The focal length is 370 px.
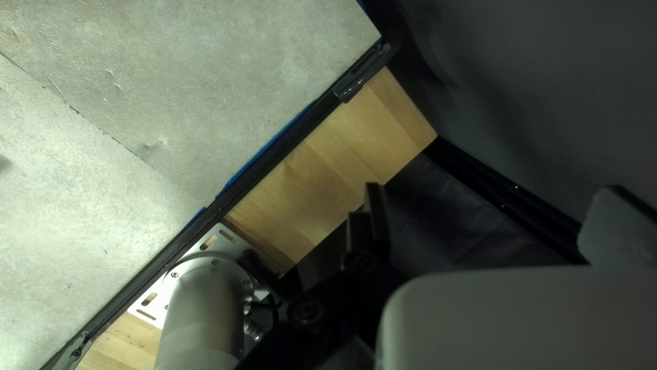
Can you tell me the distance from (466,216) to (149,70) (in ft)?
1.738

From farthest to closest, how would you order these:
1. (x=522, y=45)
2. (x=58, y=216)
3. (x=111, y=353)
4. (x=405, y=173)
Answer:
1. (x=405, y=173)
2. (x=111, y=353)
3. (x=58, y=216)
4. (x=522, y=45)

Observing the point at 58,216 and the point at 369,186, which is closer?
the point at 369,186

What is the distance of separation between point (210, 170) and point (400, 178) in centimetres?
49.6

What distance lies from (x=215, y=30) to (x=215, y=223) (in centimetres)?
23.3

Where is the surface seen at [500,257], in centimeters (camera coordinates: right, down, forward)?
(25.6, 10.5, 54.3)

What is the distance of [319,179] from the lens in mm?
499

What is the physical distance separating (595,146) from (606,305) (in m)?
0.368

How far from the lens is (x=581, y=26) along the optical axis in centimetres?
28.5

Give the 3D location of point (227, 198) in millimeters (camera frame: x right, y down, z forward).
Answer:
(-128, 15, 465)

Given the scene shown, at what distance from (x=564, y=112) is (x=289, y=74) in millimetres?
297

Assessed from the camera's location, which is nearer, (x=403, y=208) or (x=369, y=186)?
(x=369, y=186)

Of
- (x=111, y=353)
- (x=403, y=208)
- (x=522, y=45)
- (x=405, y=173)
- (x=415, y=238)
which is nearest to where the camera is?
(x=522, y=45)

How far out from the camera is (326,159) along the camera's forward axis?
1.605 ft

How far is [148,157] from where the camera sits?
43.5 centimetres

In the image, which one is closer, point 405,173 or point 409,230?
point 409,230

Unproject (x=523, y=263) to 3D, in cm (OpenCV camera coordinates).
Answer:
(27.4, 10.8, 51.4)

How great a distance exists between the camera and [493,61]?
417 mm

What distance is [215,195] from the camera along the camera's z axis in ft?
1.548

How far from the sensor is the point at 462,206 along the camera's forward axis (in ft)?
2.165

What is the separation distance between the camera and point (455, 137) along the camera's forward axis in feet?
2.357

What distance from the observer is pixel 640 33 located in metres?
0.246

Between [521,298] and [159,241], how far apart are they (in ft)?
1.592
